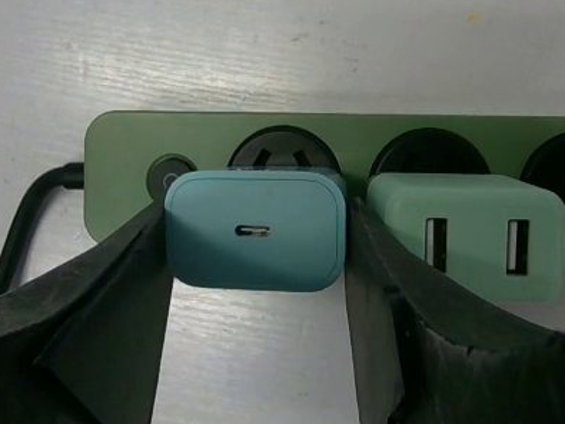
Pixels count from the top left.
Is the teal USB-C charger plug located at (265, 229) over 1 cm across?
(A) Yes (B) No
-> A
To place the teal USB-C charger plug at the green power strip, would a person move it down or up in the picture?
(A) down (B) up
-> B
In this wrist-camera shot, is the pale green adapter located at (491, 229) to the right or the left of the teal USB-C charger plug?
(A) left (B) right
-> B
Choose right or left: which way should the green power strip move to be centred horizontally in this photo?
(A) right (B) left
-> A
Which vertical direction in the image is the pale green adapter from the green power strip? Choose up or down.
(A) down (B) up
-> A
